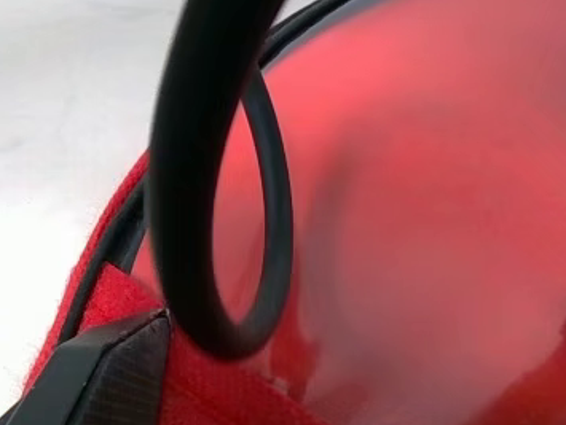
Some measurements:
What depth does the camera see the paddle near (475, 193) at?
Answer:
114 mm
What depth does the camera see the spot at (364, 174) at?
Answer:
118 mm
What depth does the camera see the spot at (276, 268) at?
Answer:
108 mm
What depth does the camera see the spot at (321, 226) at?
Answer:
114 mm
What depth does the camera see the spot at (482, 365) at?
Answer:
97 mm
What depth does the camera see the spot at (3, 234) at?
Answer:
149 mm
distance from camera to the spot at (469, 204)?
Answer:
113 mm
